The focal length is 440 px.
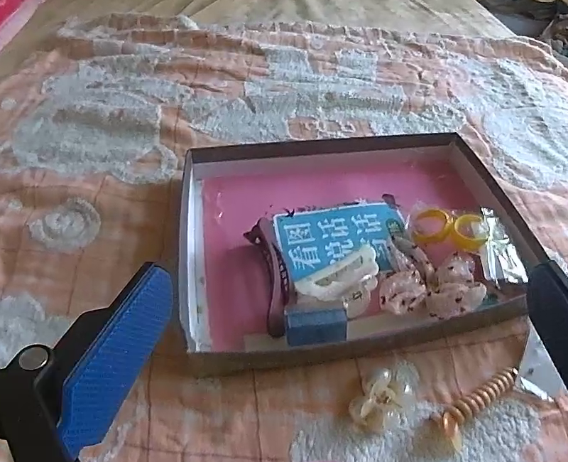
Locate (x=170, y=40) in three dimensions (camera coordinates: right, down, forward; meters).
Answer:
(-0.198, -0.304, 0.660)

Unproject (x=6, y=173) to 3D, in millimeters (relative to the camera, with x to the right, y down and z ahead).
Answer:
(-329, -50, 437)

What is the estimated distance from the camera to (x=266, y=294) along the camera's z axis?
0.358 metres

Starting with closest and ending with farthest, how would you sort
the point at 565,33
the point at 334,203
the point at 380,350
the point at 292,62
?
the point at 380,350 → the point at 334,203 → the point at 292,62 → the point at 565,33

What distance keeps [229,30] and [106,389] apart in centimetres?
70.2

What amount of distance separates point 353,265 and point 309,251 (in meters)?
0.052

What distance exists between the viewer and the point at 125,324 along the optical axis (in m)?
0.094

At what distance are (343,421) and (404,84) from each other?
499 mm

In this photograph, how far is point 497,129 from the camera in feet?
1.758

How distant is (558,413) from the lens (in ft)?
0.911

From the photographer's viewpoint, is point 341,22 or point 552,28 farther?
point 552,28

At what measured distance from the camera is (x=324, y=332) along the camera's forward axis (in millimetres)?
303

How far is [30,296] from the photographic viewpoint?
1.111 ft

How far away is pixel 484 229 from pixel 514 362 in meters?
0.126

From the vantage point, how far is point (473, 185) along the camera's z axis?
0.438 m

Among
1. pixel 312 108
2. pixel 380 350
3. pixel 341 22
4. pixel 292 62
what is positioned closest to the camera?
pixel 380 350

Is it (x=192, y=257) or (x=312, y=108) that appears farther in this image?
(x=312, y=108)

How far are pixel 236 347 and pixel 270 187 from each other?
7.14 inches

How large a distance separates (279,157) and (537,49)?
2.020 feet

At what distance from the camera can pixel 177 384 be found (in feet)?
0.985

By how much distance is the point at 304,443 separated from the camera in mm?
277

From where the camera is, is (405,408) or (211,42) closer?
(405,408)

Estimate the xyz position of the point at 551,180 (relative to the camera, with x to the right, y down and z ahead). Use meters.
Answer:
(0.322, -0.050, 0.457)
